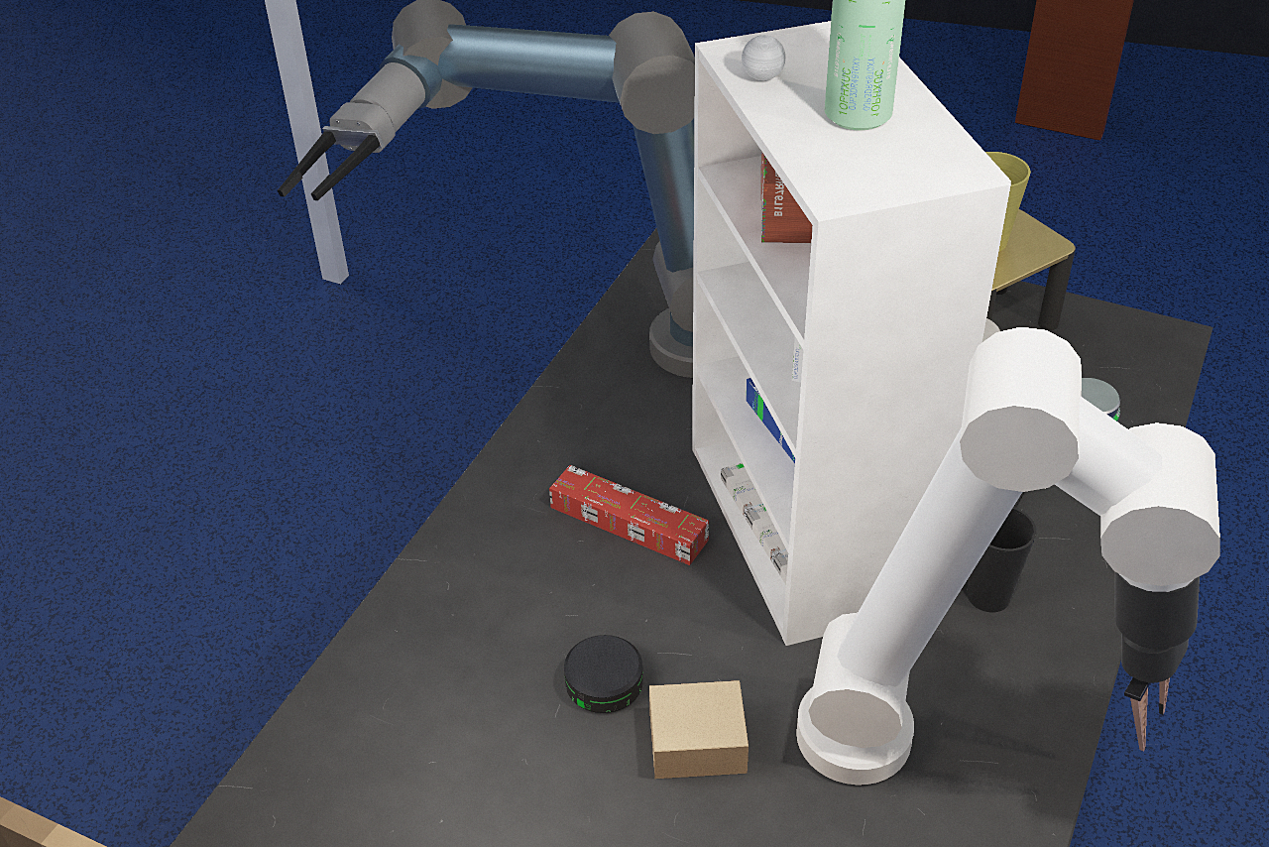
Q1. What's the camera's distance to the can at (604, 673) in meters? Answer in JSON.
A1. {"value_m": 1.54}

Q2. How long would a straight line from the cup at (1002, 563) to the spot at pixel (240, 800) be in meters? Answer in JSON.
A2. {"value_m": 0.85}

Q3. Which is the closer of the two, the spot at pixel (300, 102) or the spot at pixel (754, 190)? Answer in JSON.
A3. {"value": "spot at pixel (754, 190)"}

